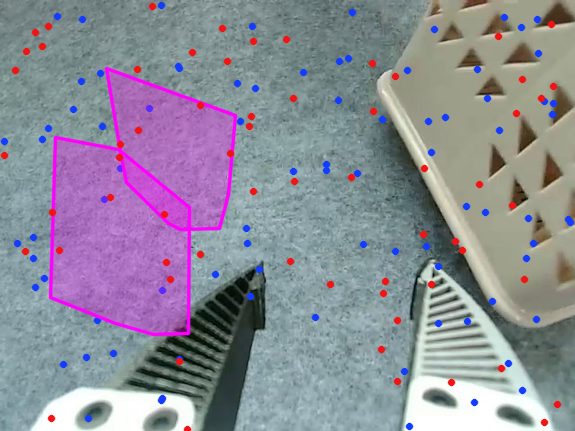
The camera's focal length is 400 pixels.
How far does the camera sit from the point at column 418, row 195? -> Approx. 8.4 in.
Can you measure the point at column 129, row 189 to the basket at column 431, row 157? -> Approx. 6.5 in.
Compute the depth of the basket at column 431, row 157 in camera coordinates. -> Approx. 7.4 in.
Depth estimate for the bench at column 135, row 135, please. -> Approx. 9.8 in.
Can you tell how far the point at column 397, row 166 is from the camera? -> Approx. 8.7 in.
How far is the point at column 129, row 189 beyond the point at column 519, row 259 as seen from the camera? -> Approx. 3.2 in.
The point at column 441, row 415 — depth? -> Approx. 2.6 in.
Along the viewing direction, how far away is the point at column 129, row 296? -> Approx. 8.2 in.
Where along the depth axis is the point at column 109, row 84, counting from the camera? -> Approx. 10.6 in.
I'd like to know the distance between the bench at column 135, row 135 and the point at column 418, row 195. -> Approx. 6.7 in.
